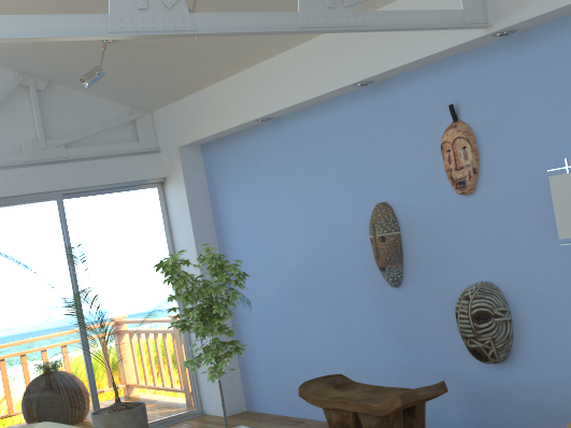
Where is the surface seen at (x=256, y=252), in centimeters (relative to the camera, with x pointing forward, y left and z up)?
(732, 22, -29)

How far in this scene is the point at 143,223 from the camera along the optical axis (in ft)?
26.2

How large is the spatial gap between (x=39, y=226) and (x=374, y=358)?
289cm

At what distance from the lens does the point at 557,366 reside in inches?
191

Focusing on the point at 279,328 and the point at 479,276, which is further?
the point at 279,328

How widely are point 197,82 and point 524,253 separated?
311cm

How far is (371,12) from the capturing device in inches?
169

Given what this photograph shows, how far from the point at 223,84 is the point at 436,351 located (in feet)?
8.47

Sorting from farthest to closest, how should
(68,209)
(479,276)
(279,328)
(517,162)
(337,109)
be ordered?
(68,209) → (279,328) → (337,109) → (479,276) → (517,162)

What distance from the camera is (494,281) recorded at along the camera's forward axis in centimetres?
517

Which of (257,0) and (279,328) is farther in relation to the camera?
(279,328)

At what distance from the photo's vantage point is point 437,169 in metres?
5.45

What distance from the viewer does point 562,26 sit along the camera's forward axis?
454 centimetres

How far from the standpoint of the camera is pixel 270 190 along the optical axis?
23.0 ft

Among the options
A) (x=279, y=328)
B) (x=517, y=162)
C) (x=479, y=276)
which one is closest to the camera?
(x=517, y=162)

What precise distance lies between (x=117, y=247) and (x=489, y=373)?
3617mm

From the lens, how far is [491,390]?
530cm

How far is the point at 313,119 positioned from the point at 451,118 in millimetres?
1364

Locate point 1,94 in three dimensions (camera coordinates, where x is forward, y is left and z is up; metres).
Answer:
(7.40, 2.13, 0.90)

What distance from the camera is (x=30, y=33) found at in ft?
11.4

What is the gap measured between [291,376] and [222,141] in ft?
6.26

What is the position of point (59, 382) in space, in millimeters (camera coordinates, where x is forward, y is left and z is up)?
(7429, 1719, -1289)

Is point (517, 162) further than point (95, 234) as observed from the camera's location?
No
